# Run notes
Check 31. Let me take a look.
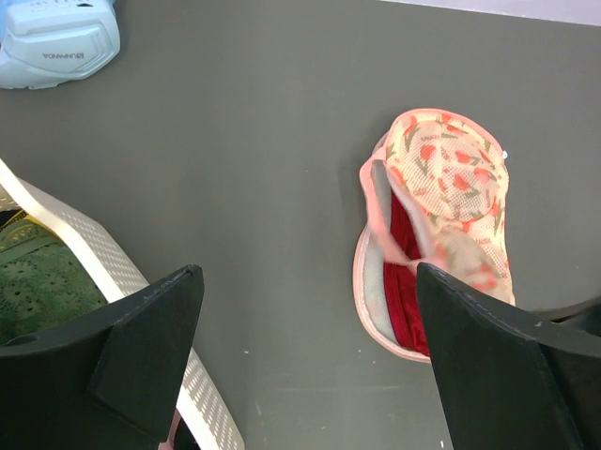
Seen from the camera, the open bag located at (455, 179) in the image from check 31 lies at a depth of 43.2 centimeters.
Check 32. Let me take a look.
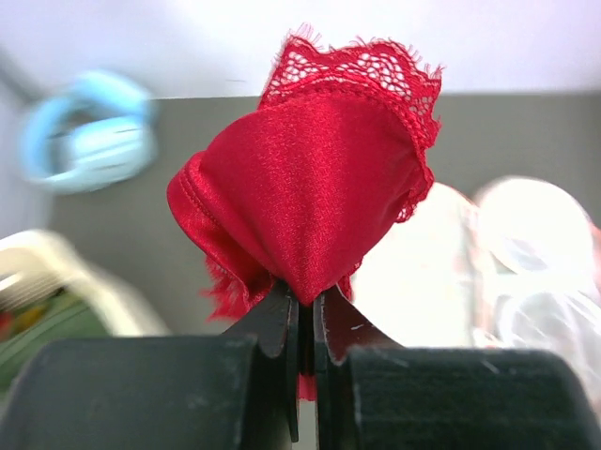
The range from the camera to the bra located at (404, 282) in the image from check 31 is 43.3 centimeters.
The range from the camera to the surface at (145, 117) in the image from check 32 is 56.5 centimeters.
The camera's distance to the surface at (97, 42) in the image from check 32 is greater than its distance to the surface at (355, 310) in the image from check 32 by 41.4 centimeters.
